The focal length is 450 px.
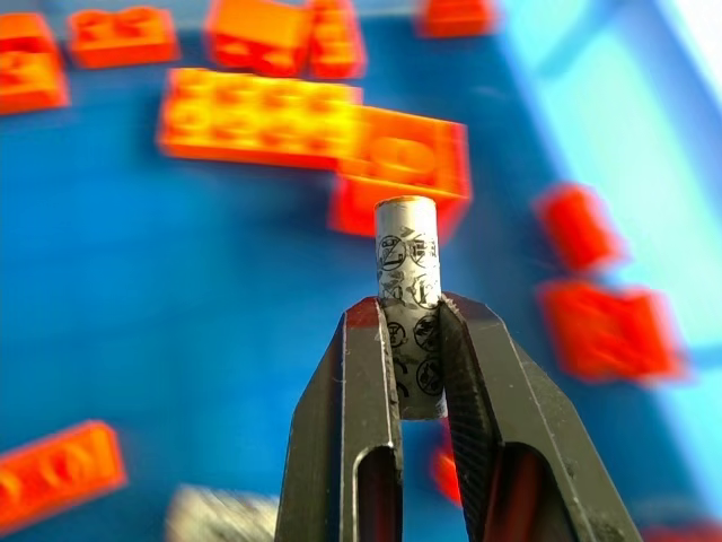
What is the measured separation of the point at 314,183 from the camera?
6.12 inches

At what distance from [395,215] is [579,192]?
87mm

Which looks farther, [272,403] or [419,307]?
[272,403]

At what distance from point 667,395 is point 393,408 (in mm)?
125

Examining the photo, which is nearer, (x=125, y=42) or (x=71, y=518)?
(x=71, y=518)

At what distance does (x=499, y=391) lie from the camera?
6.5 cm

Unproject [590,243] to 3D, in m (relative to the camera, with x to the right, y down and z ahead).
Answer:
(0.078, -0.009, 0.148)

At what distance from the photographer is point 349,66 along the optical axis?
16.8 centimetres

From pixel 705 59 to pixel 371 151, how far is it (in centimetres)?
16.7

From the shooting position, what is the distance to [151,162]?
14.9cm

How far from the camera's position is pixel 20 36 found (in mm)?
146

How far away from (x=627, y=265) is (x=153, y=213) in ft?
0.53

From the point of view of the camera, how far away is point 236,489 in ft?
0.40

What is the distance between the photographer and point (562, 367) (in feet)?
0.48

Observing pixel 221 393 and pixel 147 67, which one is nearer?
pixel 221 393

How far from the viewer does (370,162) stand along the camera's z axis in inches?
5.35

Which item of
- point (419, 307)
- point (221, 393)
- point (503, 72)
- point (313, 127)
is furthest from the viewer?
point (503, 72)

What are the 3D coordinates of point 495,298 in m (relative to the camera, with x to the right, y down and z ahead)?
(0.047, 0.010, 0.151)

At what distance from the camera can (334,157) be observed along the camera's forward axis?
0.490 ft

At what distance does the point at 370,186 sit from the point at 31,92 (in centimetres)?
11.6

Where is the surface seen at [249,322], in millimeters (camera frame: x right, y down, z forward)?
(-33, 16, 139)

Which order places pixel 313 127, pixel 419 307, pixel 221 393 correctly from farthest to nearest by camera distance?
pixel 313 127
pixel 221 393
pixel 419 307

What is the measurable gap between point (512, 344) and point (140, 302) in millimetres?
111
